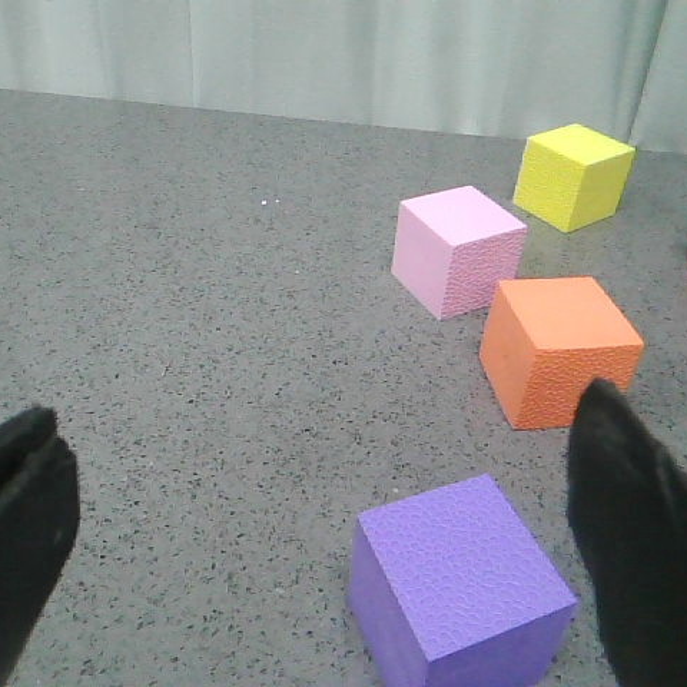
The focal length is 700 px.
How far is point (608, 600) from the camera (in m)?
0.090
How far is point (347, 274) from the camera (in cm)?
50.7
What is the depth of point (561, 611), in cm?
24.7
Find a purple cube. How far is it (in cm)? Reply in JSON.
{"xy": [463, 587], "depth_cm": 24.9}
